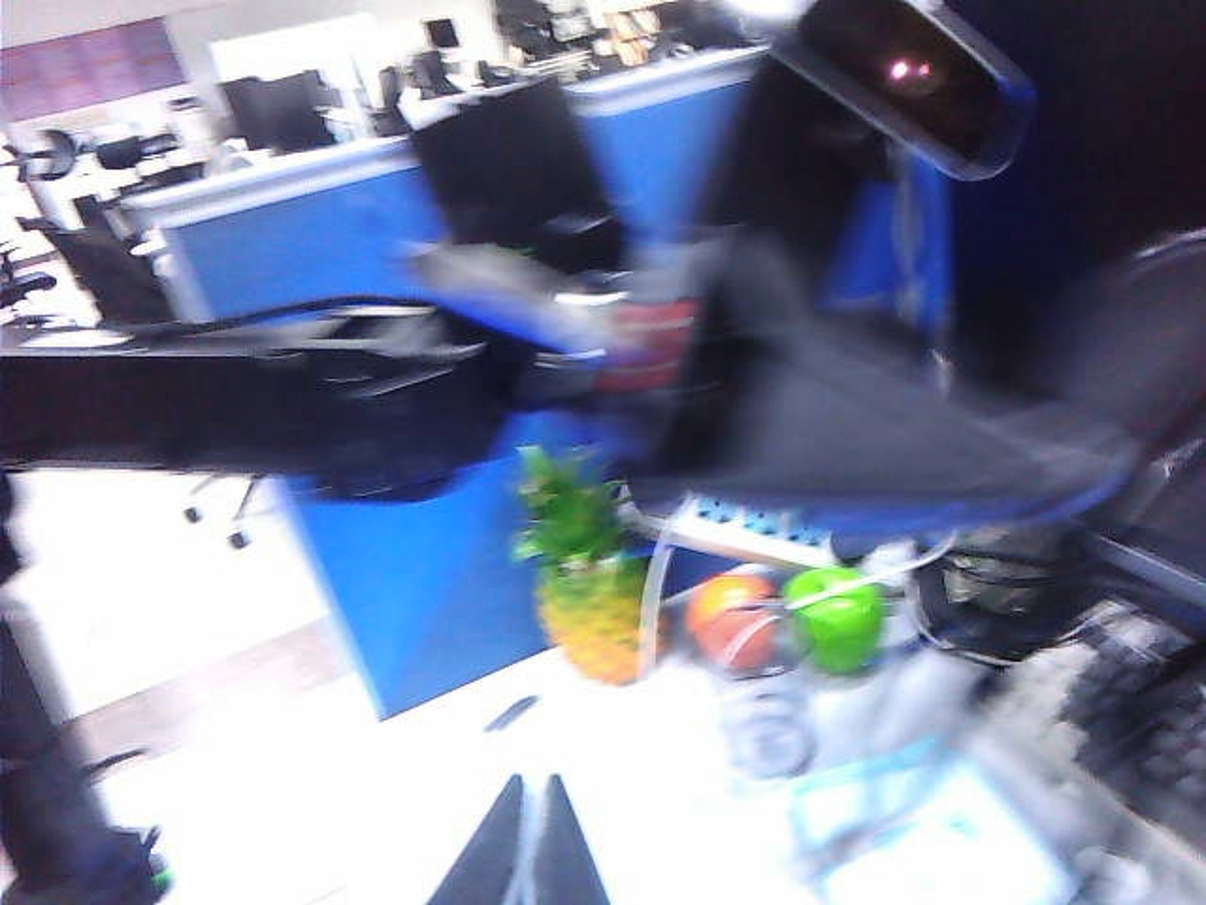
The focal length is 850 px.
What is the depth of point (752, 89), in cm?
19.5
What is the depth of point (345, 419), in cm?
29.1
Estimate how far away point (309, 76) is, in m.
4.251
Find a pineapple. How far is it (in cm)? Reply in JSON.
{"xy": [588, 589], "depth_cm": 68.0}
